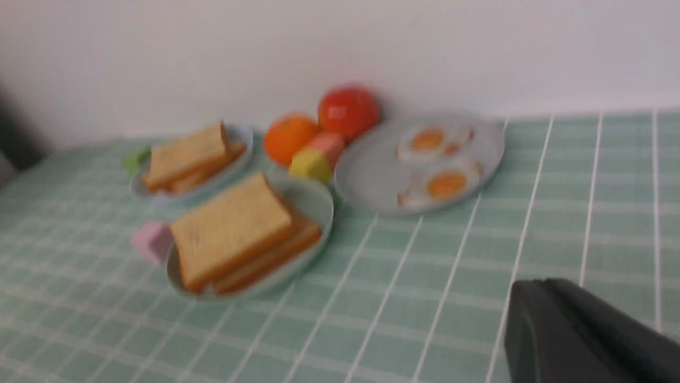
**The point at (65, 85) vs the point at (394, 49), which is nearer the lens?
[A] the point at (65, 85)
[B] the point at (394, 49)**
[B]

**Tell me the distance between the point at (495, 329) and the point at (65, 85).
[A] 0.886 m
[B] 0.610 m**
[A]

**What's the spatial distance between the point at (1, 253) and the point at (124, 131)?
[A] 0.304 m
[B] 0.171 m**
[A]

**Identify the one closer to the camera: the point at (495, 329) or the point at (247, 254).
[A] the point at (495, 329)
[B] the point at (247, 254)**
[A]

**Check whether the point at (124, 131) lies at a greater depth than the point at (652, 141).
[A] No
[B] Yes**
[B]

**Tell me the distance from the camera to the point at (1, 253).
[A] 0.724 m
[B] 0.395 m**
[A]

